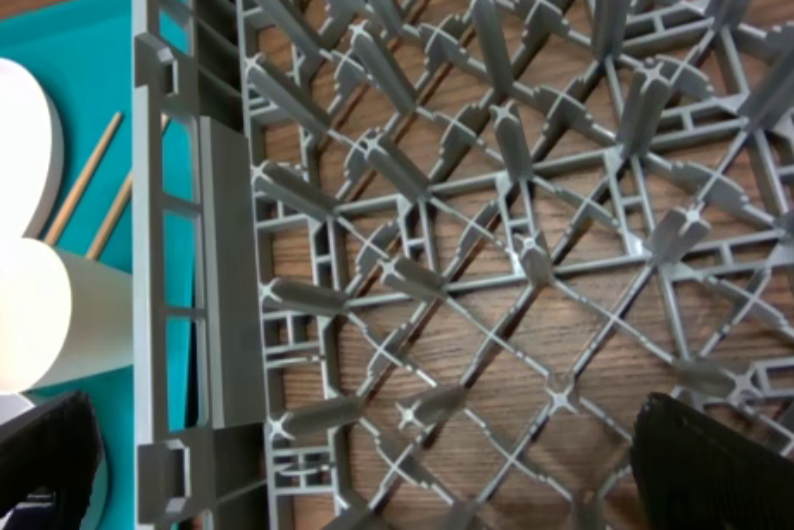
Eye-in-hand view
Query: The grey dish rack @ (226,470) — how much sideways and how much up or down to line up?
Result: Getting the TCP in line with the grey dish rack @ (226,470) takes 6.5 centimeters left and 14.7 centimeters down.
Query: How far must you still advance to be level with the grey dish rack @ (226,470)?
Result: In the pointing direction, the distance still to close between the jaws and the grey dish rack @ (226,470) is 11.8 centimeters.
